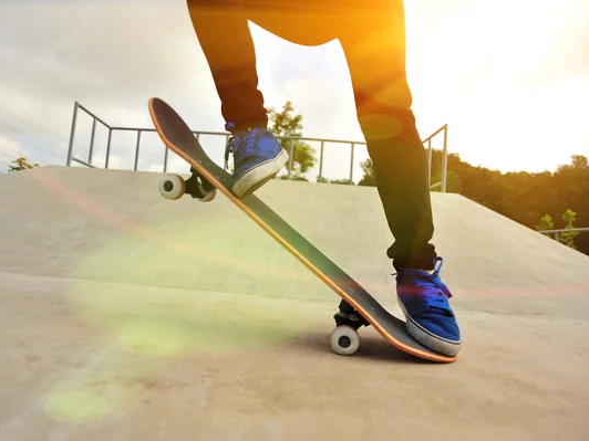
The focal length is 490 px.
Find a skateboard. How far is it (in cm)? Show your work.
Location: (286, 237)
Opposite edges: (148, 106), (454, 360)
Apparent span = sqrt((454 - 148)**2 + (360 - 106)**2) = 398 px
Actual span ~ 85.4 cm
Depth = focal length * actual span / apparent span = 490 * 85.4 / 398 = 105.1 cm
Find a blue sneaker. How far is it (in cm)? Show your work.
Location: (429, 310)
Opposite edges: (410, 270), (450, 355)
Apparent span = sqrt((450 - 410)**2 + (355 - 270)**2) = 94 px
Actual span ~ 18.9 cm
Depth = focal length * actual span / apparent span = 490 * 18.9 / 94 = 98.5 cm
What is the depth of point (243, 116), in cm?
111.6
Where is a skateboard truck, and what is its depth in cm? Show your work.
Location: (347, 329)
Opposite edges: (343, 354), (349, 304)
Apparent span = sqrt((349 - 343)**2 + (354 - 304)**2) = 50 px
Actual span ~ 9.8 cm
Depth = focal length * actual span / apparent span = 490 * 9.8 / 50 = 96.0 cm
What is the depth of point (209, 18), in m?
1.092
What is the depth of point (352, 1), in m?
1.039
